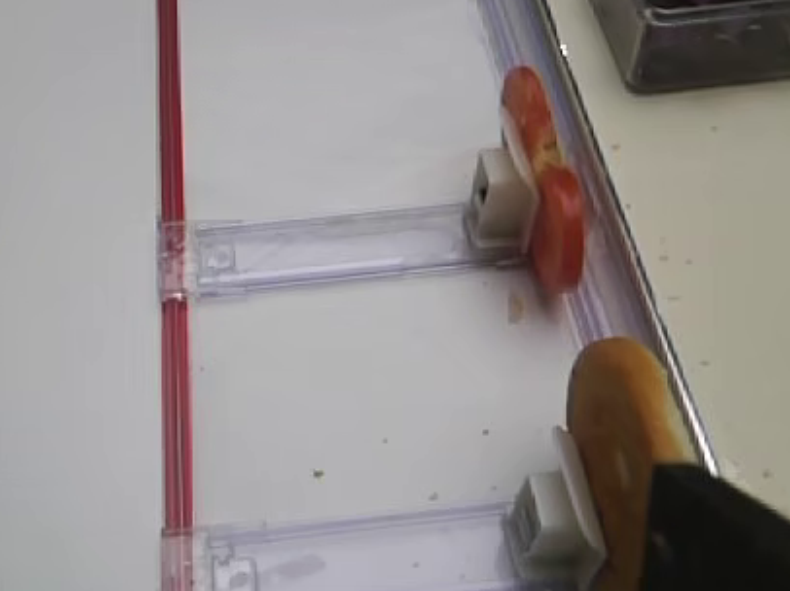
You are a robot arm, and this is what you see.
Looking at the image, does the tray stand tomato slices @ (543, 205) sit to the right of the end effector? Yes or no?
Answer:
Yes.
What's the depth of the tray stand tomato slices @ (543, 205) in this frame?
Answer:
35.4 cm.
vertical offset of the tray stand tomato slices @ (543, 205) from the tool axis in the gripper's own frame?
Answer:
Down: 2.1 cm.
